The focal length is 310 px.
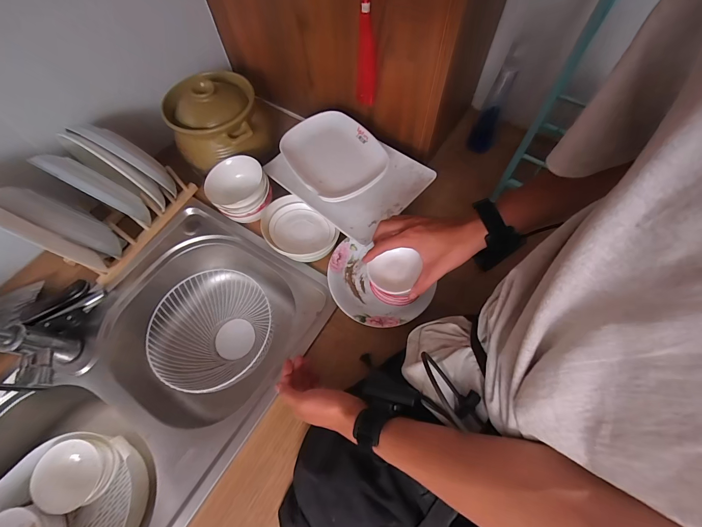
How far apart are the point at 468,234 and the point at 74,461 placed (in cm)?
80.2

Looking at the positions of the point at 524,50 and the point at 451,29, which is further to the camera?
the point at 524,50

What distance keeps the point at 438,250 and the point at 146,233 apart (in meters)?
0.589

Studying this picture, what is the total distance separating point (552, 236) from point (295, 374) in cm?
39.7

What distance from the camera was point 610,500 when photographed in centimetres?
23.4

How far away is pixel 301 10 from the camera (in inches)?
22.70

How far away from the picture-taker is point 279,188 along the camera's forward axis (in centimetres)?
63.6

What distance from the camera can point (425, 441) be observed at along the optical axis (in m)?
0.336

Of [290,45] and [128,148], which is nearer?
[128,148]

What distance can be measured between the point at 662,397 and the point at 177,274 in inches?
28.92

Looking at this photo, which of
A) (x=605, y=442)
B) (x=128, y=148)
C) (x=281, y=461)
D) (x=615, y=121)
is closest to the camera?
(x=605, y=442)

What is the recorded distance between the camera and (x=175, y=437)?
0.519 metres

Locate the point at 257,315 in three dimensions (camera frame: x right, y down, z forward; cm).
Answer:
(-22.1, 12.3, 74.1)

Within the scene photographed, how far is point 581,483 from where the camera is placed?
249 mm

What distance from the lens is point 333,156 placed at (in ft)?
1.917

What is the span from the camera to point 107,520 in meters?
0.606

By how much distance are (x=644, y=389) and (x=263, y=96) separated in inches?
37.08

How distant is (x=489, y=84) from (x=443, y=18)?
17.85 inches

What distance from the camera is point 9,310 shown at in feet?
1.933

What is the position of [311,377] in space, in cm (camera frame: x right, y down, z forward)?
(-6.5, 18.6, 51.5)

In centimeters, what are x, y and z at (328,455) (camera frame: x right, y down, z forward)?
(-2.9, 25.4, 41.8)

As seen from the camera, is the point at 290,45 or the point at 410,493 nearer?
the point at 410,493

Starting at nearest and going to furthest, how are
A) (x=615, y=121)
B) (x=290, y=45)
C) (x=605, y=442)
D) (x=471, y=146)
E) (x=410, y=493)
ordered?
(x=605, y=442)
(x=615, y=121)
(x=410, y=493)
(x=290, y=45)
(x=471, y=146)
